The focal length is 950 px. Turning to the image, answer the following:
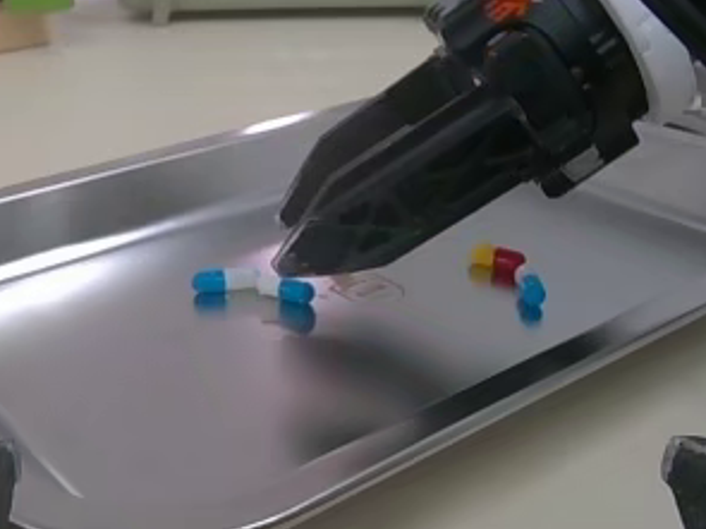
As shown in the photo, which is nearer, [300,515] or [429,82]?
[300,515]

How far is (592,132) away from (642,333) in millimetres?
52

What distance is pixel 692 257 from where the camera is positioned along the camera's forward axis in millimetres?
325

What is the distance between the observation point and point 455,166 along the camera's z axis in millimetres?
242

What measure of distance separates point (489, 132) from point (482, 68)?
0.060ft

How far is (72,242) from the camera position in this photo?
13.05 inches

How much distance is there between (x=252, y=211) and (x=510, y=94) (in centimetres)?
15.2

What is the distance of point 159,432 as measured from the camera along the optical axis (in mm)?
232

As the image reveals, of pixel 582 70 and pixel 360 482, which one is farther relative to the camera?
pixel 582 70

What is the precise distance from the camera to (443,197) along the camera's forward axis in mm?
244

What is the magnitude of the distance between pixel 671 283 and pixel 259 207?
0.153 meters

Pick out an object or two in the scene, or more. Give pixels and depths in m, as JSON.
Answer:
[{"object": "red-yellow capsule", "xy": [496, 257], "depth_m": 0.314}]

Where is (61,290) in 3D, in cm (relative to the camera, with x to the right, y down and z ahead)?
(-9.6, 0.8, 30.3)

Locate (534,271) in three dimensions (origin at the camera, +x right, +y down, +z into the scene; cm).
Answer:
(5.9, 0.3, 31.5)

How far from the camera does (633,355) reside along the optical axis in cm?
26.3

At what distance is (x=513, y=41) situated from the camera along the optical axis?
240mm

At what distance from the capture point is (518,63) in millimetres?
239
